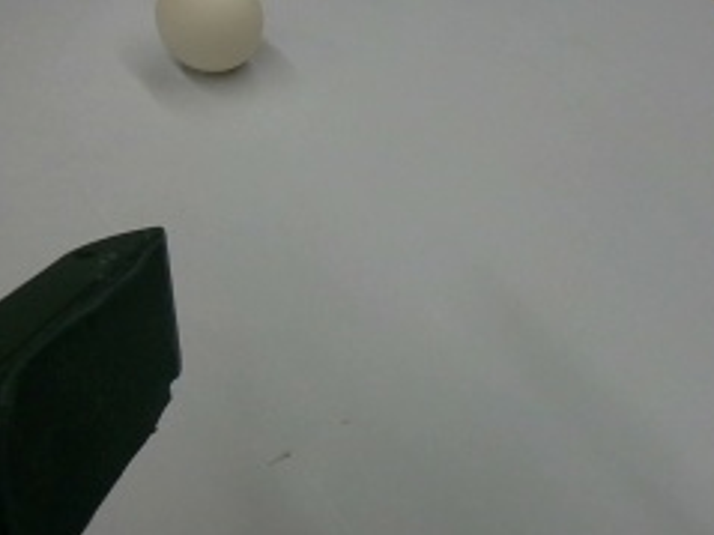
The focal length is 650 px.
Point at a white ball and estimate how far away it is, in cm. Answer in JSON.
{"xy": [210, 16], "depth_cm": 23.3}
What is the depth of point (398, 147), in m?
0.250
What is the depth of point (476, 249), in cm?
22.4
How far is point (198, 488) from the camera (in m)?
0.154
